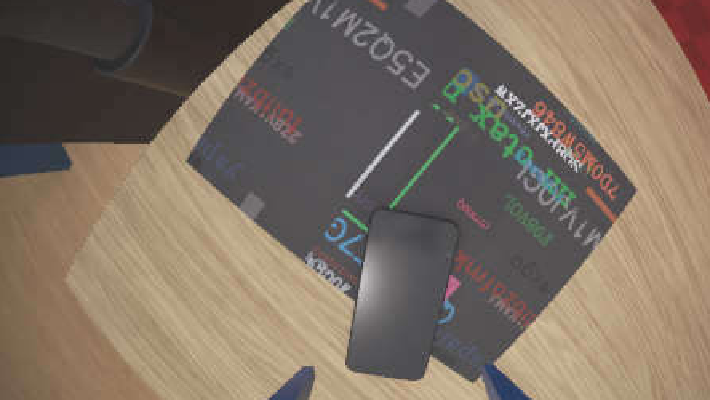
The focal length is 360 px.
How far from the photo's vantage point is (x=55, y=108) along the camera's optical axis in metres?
0.415

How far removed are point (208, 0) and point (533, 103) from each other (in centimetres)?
53.7

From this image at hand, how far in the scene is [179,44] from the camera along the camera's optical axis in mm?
334

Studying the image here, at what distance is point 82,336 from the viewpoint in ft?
4.141

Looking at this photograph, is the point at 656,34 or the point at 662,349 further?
the point at 662,349

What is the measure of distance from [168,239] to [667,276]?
0.516m

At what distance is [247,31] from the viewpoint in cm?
69.1

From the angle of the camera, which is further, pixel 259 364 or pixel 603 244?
pixel 259 364

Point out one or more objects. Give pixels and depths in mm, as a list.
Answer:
- phone (400, 293): 291 mm

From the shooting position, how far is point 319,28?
11.13 inches

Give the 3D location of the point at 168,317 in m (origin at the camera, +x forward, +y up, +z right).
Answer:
(0.326, -0.115, -0.197)

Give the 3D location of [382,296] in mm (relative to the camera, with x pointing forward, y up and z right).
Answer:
(293, -81, 23)

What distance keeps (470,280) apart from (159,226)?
29.7 cm

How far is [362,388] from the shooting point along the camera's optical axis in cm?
31.4

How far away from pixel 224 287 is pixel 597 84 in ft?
1.287

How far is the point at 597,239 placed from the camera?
0.277 metres

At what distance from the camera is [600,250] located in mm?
278
